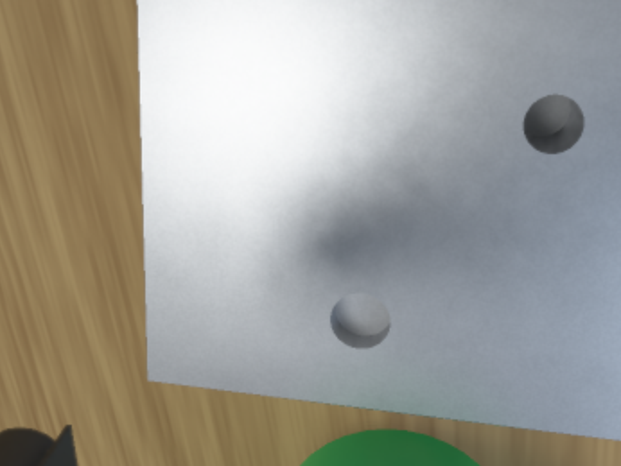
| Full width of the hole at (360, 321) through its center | 15 mm |
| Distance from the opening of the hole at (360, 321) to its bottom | 7 mm |
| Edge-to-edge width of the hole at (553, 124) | 13 mm |
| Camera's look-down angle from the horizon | 70° |
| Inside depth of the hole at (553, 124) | 21 mm |
